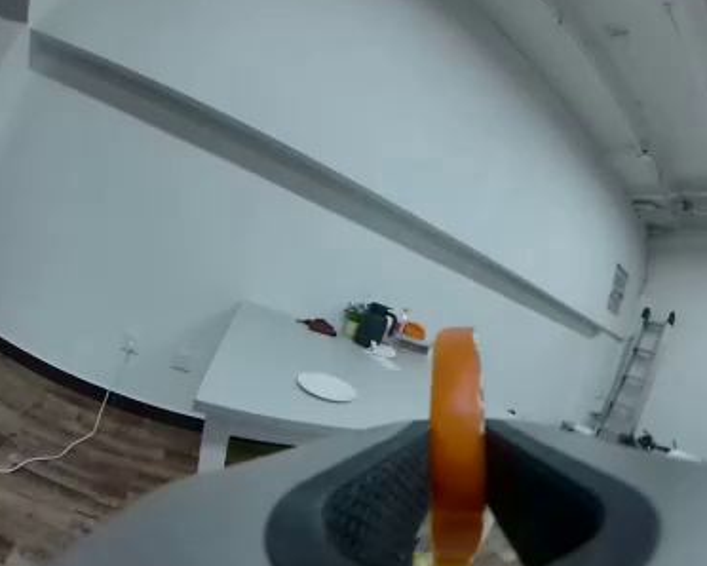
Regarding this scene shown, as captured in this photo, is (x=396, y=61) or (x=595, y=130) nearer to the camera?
(x=396, y=61)

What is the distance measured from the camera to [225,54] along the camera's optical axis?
1.095 m

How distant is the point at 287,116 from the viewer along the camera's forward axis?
1216 millimetres

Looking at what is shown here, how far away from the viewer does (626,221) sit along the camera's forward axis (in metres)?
2.143

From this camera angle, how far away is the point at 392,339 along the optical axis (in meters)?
1.395

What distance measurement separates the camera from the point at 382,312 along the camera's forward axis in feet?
4.483

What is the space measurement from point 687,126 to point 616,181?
0.940m

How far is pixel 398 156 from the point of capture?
1380mm

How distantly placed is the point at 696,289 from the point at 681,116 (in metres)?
2.061

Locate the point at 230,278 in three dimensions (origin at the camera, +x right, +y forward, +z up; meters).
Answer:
(-0.571, 1.369, 0.021)

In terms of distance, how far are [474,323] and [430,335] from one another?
35.0cm

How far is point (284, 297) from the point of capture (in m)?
1.447

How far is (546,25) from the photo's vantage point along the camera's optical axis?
1205 mm

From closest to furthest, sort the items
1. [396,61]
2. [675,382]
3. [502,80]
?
1. [396,61]
2. [502,80]
3. [675,382]

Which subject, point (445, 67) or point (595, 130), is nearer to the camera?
point (445, 67)

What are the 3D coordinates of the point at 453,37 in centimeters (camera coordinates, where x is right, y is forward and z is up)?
(50.1, 136.0, 152.8)

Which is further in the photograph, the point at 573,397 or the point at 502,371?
the point at 573,397

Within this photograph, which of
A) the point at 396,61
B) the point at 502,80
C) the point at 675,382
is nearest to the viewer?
the point at 396,61

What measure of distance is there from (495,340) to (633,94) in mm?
2330

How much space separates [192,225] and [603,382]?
4035 millimetres

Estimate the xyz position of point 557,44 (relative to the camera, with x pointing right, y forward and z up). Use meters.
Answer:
(1.266, 1.276, 1.697)

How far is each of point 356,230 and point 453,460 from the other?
1457 mm

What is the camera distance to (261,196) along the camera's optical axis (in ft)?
4.468
